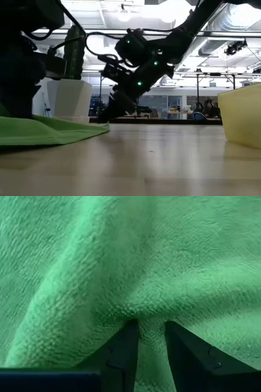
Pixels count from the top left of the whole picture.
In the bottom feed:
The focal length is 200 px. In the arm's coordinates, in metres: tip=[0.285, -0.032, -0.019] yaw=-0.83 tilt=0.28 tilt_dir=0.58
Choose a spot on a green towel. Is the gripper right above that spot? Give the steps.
Green towel: at (150, 316)
Where the gripper would land: (155, 330)
Offset right in the picture ≈ -0.004 m
Offset up in the picture ≈ 0.009 m
Picture right, in the arm's axes = (cos(yaw), sin(yaw)) = (cos(-0.83), sin(-0.83)) = (0.675, -0.738)
Picture up, in the arm's axes = (-sin(yaw), cos(yaw)) = (0.738, 0.675)
Move = offset right * picture right + offset up * picture up = -0.004 * (0.675, -0.738) + 0.009 * (0.738, 0.675) = (0.004, 0.009) m
Goal = tip + move = (0.285, -0.032) + (0.004, 0.009) = (0.289, -0.023) m
Distance to move = sqrt(0.004^2 + 0.009^2) = 0.010 m
Lined up (within 0.02 m)? 0.010 < 0.02, so yes
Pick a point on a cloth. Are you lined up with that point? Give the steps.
Cloth: at (123, 247)
Where the gripper would land: (155, 330)
Offset right in the picture ≈ -0.017 m
Offset up in the picture ≈ 0.044 m
Picture right, in the arm's axes = (cos(yaw), sin(yaw)) = (cos(-0.83), sin(-0.83)) = (0.675, -0.738)
Picture up, in the arm's axes = (-sin(yaw), cos(yaw)) = (0.738, 0.675)
Move = offset right * picture right + offset up * picture up = -0.017 * (0.675, -0.738) + 0.044 * (0.738, 0.675) = (0.021, 0.042) m
Goal = tip + move = (0.285, -0.032) + (0.021, 0.042) = (0.306, 0.010) m
Distance to move = sqrt(0.021^2 + 0.042^2) = 0.047 m
Lined up (within 0.02 m)? 0.047 >= 0.02, so no
